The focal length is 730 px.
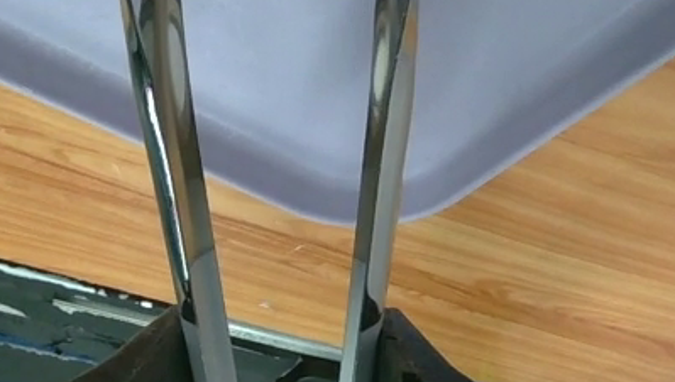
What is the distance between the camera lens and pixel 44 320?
0.308m

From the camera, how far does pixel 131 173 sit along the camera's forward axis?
22.6 centimetres

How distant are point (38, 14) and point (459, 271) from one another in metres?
0.163

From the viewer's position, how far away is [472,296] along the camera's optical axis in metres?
0.278

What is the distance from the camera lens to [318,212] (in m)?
0.216

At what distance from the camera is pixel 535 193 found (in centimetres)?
22.6

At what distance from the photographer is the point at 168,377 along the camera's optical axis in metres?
0.109

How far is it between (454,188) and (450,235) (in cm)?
4.5

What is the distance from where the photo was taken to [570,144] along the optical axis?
0.685ft

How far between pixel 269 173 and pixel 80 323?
147mm

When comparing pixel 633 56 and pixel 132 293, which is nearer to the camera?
pixel 633 56

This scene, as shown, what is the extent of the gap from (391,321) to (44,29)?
0.113 m

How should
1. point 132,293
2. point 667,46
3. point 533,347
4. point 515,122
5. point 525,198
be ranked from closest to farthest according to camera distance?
point 667,46 < point 515,122 < point 525,198 < point 132,293 < point 533,347

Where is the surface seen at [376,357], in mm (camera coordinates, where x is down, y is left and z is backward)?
(30, -7, -128)

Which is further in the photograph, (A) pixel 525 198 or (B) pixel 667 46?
(A) pixel 525 198

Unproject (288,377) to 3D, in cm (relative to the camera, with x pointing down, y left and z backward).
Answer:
(8.9, 2.4, -34.2)

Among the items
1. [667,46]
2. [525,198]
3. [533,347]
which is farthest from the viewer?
[533,347]

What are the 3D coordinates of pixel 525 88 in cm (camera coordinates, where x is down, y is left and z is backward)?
(-2.5, -4.7, -18.5)

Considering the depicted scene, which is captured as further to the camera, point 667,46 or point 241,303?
point 241,303

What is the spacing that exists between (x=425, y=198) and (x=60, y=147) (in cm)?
11.0

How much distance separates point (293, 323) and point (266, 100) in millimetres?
133

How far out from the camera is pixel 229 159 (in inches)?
8.12

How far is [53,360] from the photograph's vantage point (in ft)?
1.094
